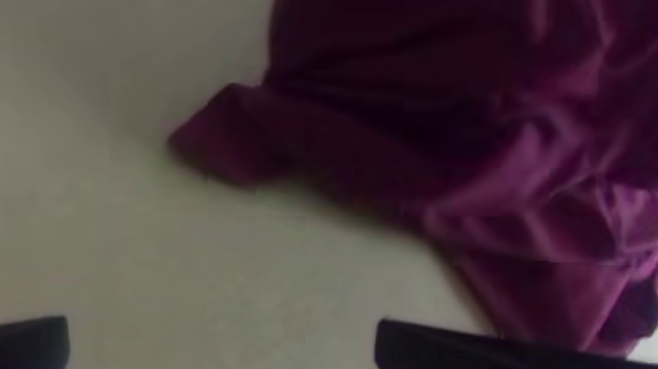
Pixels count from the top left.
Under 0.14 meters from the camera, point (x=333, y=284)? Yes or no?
no

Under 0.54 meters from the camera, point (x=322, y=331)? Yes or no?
yes

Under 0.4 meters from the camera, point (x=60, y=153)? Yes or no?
yes

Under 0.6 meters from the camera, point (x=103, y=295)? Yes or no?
yes

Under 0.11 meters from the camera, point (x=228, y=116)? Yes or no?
no

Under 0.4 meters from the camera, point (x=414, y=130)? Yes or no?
yes

